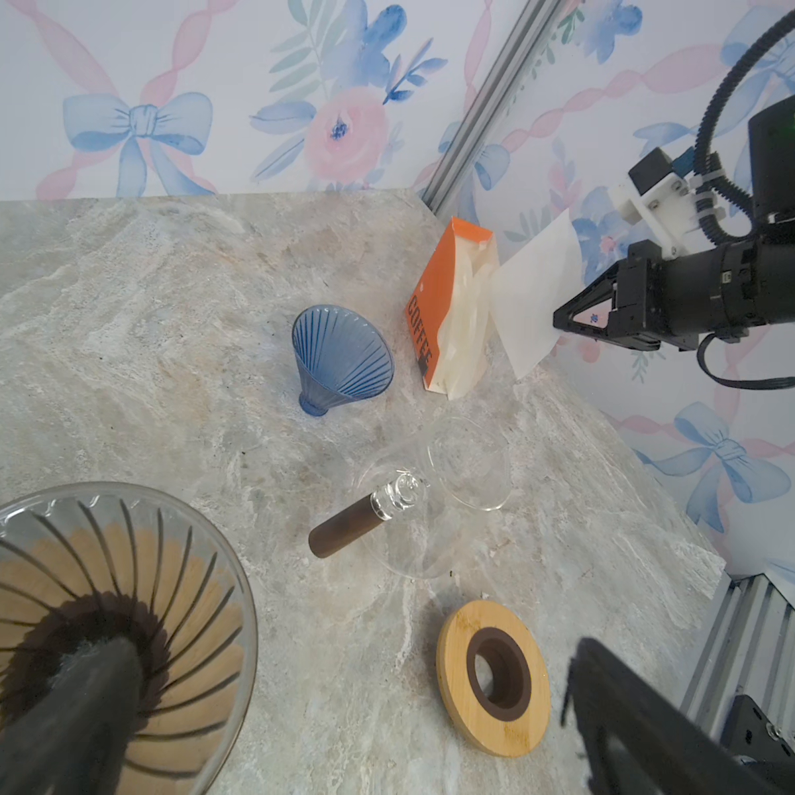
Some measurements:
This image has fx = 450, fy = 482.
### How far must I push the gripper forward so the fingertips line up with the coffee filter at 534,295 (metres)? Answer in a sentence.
To be level with the coffee filter at 534,295, the gripper must still advance 0.379 m.

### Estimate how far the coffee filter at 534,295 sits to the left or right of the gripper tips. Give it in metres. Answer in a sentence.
For the fingers to line up with the coffee filter at 534,295, the hand should shift 0.184 m to the right.

